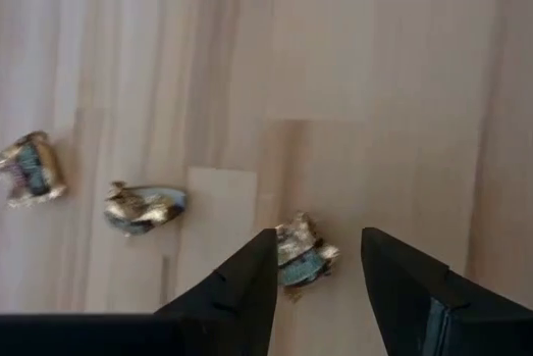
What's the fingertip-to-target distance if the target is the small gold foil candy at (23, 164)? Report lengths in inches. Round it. My estimate: 8 inches.
